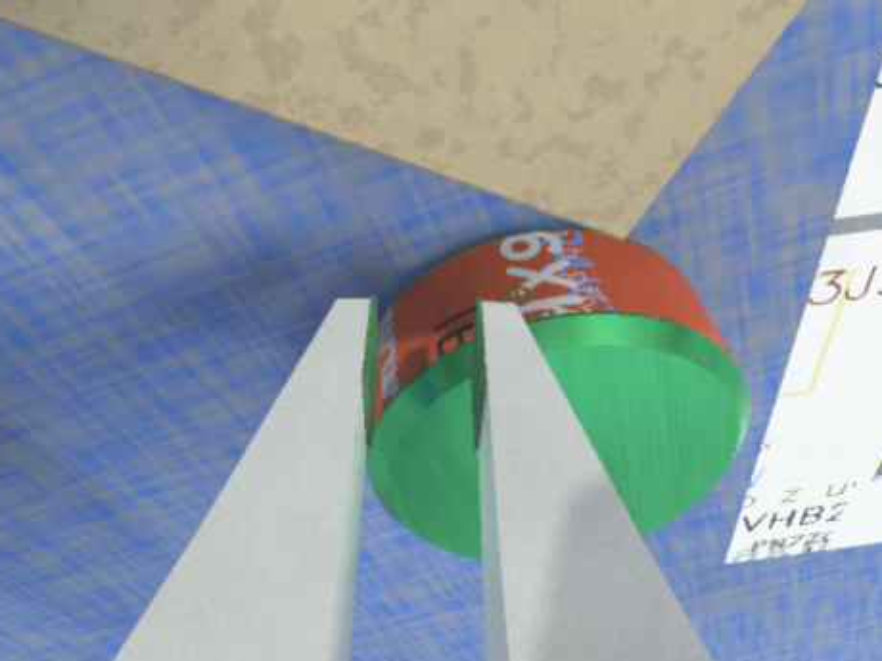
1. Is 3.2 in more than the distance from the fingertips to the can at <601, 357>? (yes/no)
Yes.
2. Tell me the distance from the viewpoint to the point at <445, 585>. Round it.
The distance from the camera to the point at <445, 585> is 10 in.
